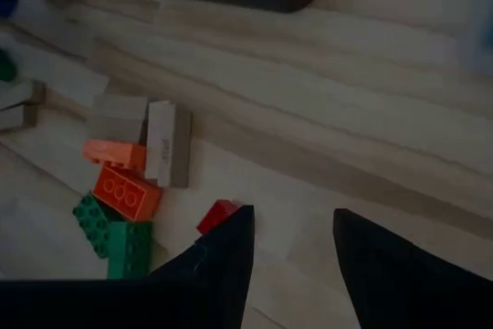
which way from the green brick located at [131, 234] are the jaws in the image, right or left?
right
Seen in this image, does the tan wooden block located at [26, 94] lie right or left of the gripper?
left
The tan wooden block located at [26, 94] is fixed in place; which horizontal direction should the orange brick located at [130, 195] be shifted to reach it?
left
